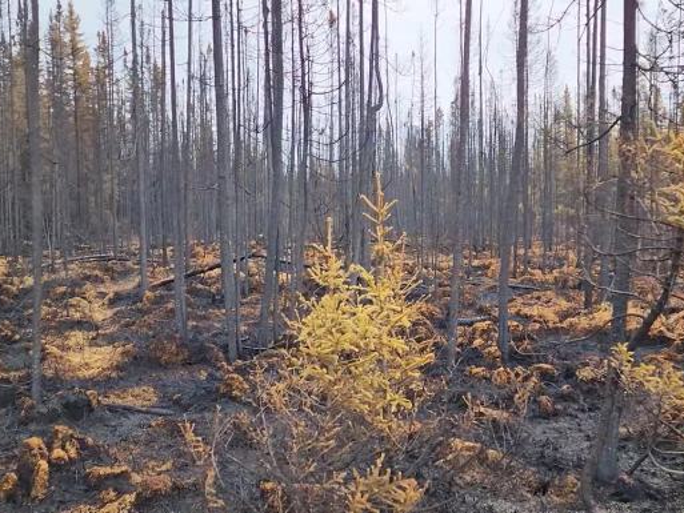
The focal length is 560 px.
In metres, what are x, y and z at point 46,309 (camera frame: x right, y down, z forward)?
(-7.77, 1.40, 15.20)

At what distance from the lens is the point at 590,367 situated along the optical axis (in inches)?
409

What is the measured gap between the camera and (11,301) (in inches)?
633

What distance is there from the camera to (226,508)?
4.77m

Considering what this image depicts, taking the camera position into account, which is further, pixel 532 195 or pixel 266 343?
pixel 532 195

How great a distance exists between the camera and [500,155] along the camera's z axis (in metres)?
24.5

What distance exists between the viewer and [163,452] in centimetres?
752

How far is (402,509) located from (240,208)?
1216cm

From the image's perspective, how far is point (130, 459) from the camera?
7.23 metres

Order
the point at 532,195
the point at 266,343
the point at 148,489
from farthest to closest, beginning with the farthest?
the point at 532,195, the point at 266,343, the point at 148,489

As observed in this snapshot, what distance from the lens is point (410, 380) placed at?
4027mm

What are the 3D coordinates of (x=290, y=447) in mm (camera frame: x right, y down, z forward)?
(-366, 1357, 4019)

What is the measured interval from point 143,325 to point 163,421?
20.3 feet

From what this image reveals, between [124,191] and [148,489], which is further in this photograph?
[124,191]

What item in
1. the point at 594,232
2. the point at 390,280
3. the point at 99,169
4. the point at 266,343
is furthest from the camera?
the point at 99,169

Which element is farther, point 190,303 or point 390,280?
point 190,303

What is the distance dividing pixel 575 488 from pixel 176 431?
537 cm

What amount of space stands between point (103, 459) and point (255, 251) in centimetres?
1547

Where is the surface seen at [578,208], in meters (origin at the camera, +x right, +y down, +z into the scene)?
(7.78, -1.58, 18.11)

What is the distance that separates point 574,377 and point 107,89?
2277cm

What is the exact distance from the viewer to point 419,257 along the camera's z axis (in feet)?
65.5

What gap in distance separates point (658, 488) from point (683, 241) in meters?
3.45

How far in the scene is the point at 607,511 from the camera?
5720mm
